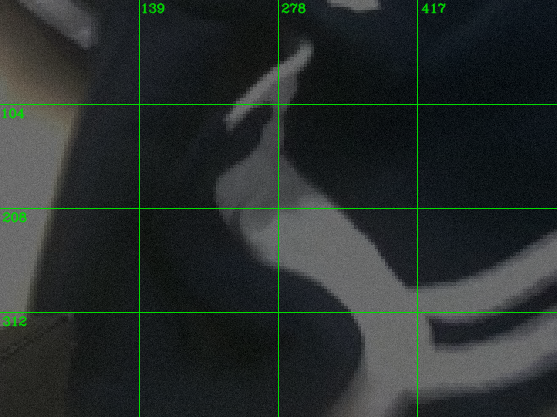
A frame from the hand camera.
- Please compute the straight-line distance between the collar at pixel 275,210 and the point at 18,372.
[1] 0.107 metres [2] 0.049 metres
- [1] 0.107 metres
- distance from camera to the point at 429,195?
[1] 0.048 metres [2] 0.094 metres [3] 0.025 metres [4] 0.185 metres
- [4] 0.185 metres
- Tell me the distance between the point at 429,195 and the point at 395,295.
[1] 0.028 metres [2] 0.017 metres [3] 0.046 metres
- [1] 0.028 metres
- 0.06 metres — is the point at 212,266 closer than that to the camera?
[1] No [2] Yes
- [1] No
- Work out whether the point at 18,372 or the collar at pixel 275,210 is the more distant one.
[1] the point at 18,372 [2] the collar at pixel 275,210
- [2] the collar at pixel 275,210
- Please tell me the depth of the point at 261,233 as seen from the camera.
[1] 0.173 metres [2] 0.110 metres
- [1] 0.173 metres
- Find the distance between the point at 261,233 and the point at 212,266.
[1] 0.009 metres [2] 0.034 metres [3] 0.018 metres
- [2] 0.034 metres
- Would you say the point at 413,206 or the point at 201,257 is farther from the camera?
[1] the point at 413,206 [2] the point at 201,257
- [1] the point at 413,206
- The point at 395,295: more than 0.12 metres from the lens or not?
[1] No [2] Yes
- [2] Yes
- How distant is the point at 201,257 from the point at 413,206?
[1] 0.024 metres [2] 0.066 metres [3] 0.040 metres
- [2] 0.066 metres
